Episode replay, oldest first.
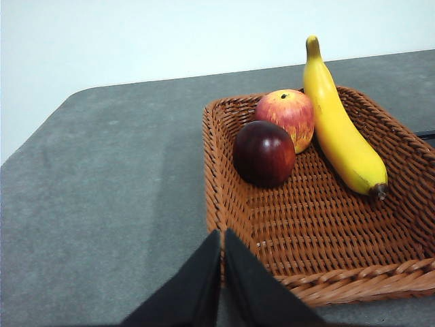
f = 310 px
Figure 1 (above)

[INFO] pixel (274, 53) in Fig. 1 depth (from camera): 707 mm
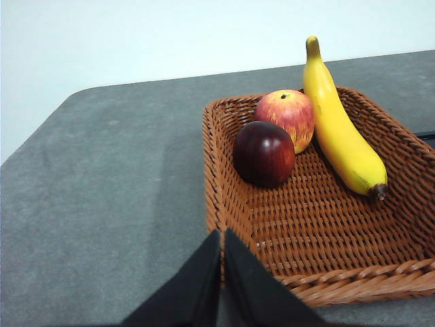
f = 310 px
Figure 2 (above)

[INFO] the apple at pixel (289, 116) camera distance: 332 mm
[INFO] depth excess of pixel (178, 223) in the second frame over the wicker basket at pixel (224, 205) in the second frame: 71 mm
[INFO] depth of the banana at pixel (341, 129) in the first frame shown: 332 mm
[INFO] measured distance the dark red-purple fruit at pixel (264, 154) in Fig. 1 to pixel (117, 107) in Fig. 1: 391 mm
